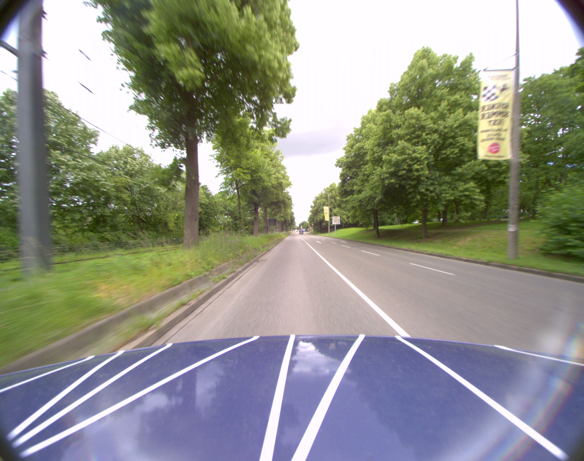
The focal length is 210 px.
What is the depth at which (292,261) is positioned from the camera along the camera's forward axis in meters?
10.9

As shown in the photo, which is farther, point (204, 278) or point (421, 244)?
point (421, 244)

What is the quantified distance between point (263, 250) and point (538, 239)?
15011mm

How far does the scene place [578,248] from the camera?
6.77m

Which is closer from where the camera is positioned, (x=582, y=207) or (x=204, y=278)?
(x=204, y=278)

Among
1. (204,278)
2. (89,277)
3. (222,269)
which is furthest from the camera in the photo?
(222,269)

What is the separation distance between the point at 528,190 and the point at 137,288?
29.9 meters

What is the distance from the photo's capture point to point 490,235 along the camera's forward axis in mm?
13554

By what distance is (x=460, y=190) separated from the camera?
45.1 ft

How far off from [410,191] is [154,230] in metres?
32.7

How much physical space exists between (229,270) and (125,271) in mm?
2790

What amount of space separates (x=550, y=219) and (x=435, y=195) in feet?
21.8

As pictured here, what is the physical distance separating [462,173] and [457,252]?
19.1 ft

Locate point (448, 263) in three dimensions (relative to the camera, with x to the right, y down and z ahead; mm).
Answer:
(7273, 1432, 9603)

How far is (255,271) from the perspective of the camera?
8.80 m

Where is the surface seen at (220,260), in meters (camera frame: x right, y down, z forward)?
(-2.62, 1.01, 7.44)

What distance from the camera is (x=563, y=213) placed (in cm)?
756

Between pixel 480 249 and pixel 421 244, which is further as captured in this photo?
pixel 421 244

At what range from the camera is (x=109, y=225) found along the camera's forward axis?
2095 centimetres

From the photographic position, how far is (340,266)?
8.95 meters

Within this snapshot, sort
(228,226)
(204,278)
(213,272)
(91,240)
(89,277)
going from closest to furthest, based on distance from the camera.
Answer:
(89,277) → (204,278) → (213,272) → (91,240) → (228,226)

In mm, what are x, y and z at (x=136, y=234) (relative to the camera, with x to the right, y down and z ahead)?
(-19589, 216, 25717)

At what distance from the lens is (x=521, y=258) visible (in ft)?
30.0
